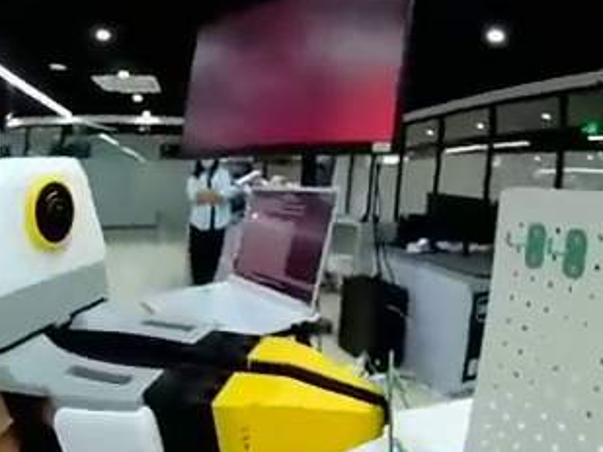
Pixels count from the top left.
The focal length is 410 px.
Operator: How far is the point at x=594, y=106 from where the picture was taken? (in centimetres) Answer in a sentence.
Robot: The camera sees the point at x=594, y=106 at a depth of 292.6 centimetres.
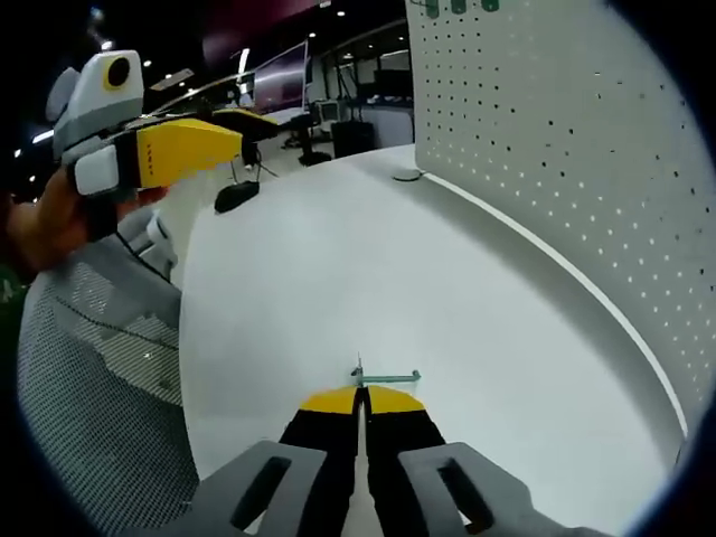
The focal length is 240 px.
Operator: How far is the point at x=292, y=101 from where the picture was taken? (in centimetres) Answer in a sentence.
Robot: The camera sees the point at x=292, y=101 at a depth of 53.9 centimetres.
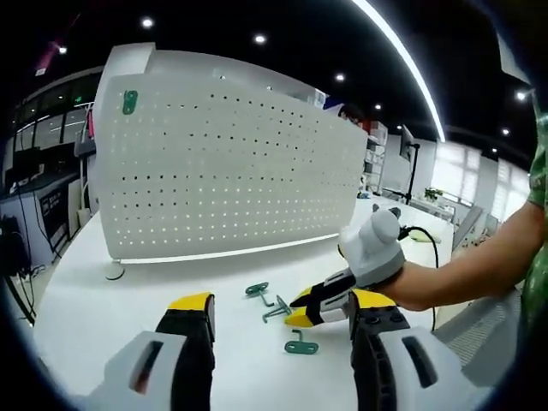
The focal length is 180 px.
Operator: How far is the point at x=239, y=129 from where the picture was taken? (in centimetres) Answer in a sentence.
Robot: The camera sees the point at x=239, y=129 at a depth of 31.9 centimetres.
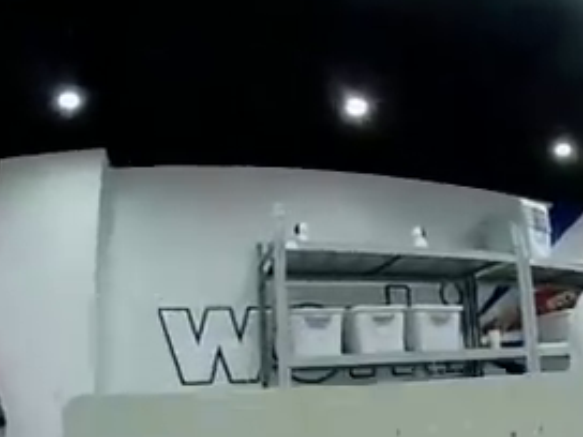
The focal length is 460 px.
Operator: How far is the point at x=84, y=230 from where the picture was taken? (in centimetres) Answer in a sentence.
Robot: The camera sees the point at x=84, y=230 at a depth of 238.6 centimetres.
